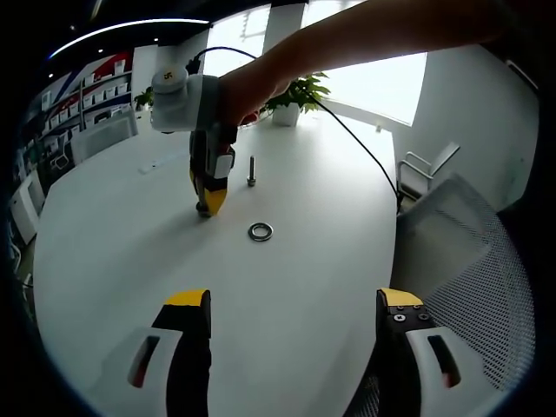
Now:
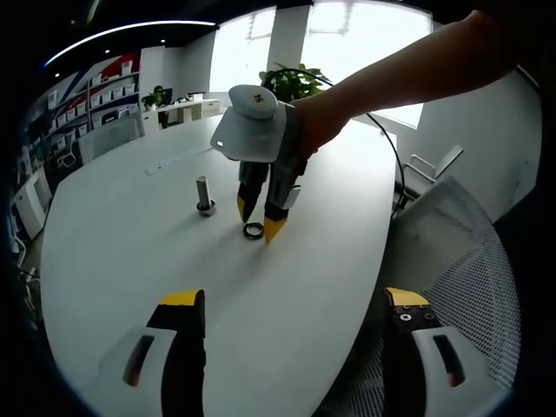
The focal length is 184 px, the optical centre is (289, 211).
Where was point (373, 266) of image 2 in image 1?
[382, 267]
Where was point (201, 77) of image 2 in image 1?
hidden
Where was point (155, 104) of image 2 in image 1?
[147, 103]
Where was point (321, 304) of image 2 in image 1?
[334, 310]
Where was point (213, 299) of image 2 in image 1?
[218, 310]
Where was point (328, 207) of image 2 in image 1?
[333, 206]
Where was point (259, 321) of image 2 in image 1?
[270, 332]
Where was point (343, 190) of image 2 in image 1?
[346, 189]
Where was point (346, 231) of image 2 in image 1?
[352, 232]
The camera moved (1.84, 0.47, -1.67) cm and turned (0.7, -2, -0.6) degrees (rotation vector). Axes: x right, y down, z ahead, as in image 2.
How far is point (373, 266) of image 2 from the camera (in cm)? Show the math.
In image 1: (382, 267)
Lens distortion: too large to triangulate
Depth by eye ~ 25.2 cm
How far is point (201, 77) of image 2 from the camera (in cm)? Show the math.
In image 1: hidden, so can't triangulate
Depth by eye ~ 335.8 cm
